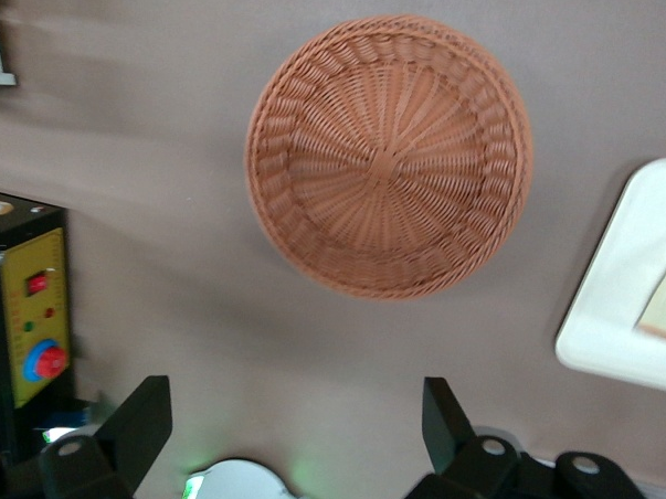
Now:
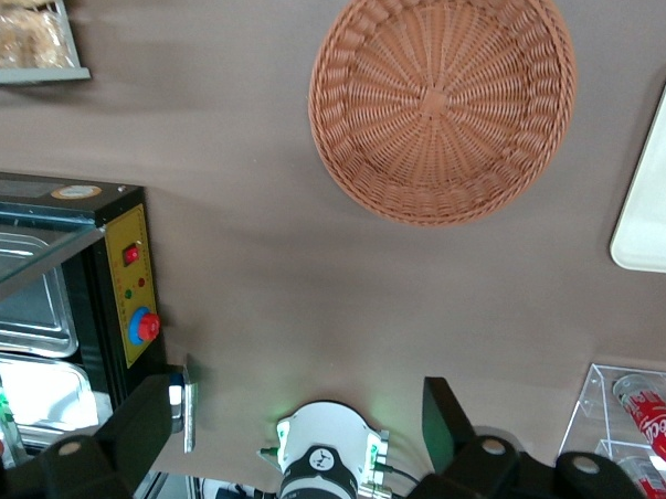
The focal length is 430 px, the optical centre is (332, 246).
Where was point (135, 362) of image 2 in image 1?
[30, 400]
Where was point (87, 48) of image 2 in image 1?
[15, 52]
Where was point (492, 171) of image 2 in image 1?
[438, 247]
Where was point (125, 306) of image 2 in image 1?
[22, 340]
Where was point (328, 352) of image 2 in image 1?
[251, 409]
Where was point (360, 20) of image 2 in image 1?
[310, 70]
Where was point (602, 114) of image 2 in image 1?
[560, 203]
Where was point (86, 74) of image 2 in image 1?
[10, 81]
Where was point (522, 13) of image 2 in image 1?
[483, 90]
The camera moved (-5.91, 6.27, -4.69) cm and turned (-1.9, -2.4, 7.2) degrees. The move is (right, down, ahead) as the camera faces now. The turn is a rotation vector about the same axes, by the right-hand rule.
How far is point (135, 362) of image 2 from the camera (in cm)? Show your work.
In image 1: (30, 400)
Lens distortion: small
Without the rotation = (30, 400) rotated by (1.9, 2.4, -7.2) degrees = (79, 414)
Disparity in x = 79 − 135 = -56 px
Pixels from centre = 79 − 332 = -253 px
Depth = (focal length × move right − pixels from centre × move ahead) / disparity = (430 × (-5.91) − (-253) × (-4.69)) / (-56) = (-2541.3 − 1186.57) / (-56) = -3727.87 / (-56) = 66.6 cm
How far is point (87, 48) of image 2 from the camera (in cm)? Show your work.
In image 1: (15, 52)
Lens distortion: small
Without the rotation = (15, 52) rotated by (1.9, 2.4, -7.2) degrees = (16, 81)
Disparity in x = 16 − 87 = -71 px
Pixels from centre = 16 − 332 = -316 px
Depth = (focal length × move right − pixels from centre × move ahead) / disparity = (430 × (-5.91) − (-316) × (-4.69)) / (-71) = (-2541.3 − 1482.04) / (-71) = -4023.34 / (-71) = 56.7 cm
